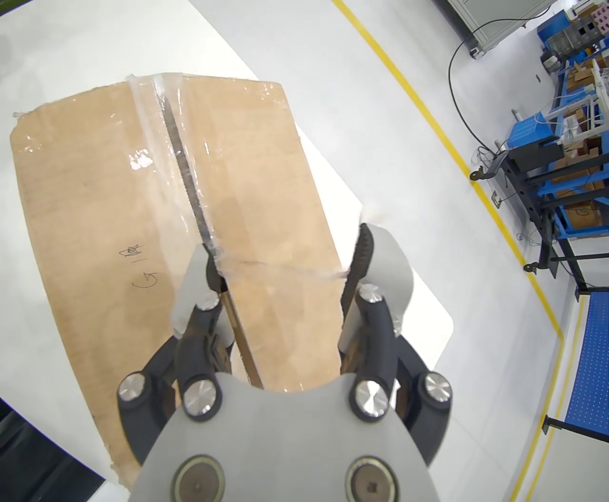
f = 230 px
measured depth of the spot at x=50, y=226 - 158 mm
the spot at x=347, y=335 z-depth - 88 mm
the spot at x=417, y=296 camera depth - 481 mm
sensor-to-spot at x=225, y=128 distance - 212 mm
